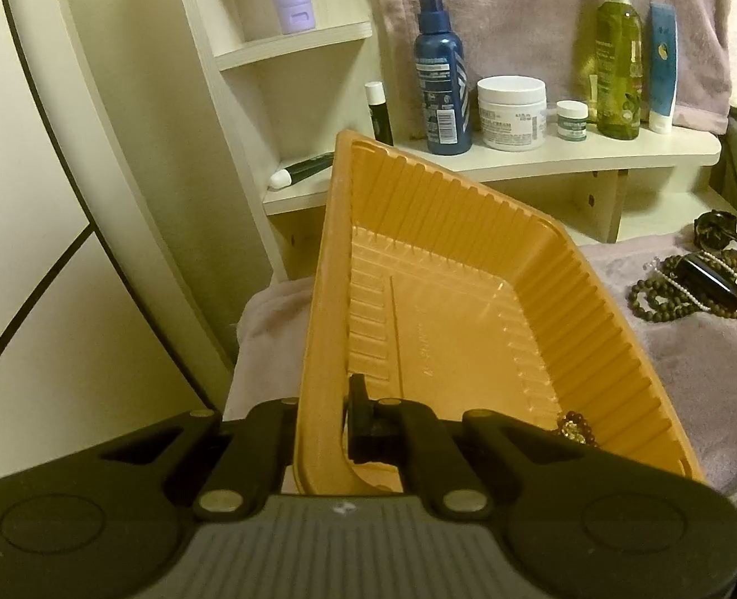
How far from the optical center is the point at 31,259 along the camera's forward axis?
0.306 meters

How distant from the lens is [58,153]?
0.346m

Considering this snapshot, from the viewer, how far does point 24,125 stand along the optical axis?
28.6cm

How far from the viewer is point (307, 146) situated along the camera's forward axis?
40.2cm

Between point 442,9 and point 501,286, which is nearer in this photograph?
point 442,9

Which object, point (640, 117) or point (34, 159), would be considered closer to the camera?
point (34, 159)

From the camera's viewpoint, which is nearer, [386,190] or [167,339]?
[386,190]

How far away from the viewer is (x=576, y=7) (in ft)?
0.931

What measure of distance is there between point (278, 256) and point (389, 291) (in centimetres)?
13.1

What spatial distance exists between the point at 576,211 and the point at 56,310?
0.574 metres

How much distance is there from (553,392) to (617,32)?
0.324 m

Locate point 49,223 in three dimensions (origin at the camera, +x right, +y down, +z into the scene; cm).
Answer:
(-33.4, -7.7, 33.3)

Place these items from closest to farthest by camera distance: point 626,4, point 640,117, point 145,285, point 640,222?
point 626,4 → point 640,117 → point 640,222 → point 145,285

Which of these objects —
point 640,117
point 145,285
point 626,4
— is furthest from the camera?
point 145,285

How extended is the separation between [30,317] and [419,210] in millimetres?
377

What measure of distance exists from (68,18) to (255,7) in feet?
0.700

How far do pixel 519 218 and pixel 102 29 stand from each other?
46.3 centimetres

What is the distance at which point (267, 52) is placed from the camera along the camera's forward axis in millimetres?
257

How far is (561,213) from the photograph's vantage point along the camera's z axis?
423mm

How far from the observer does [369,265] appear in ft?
0.992

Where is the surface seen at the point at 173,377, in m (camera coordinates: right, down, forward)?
(-0.280, 0.115, 0.545)

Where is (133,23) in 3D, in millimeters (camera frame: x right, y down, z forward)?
(-239, -284, 302)

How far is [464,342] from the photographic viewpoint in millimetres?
286
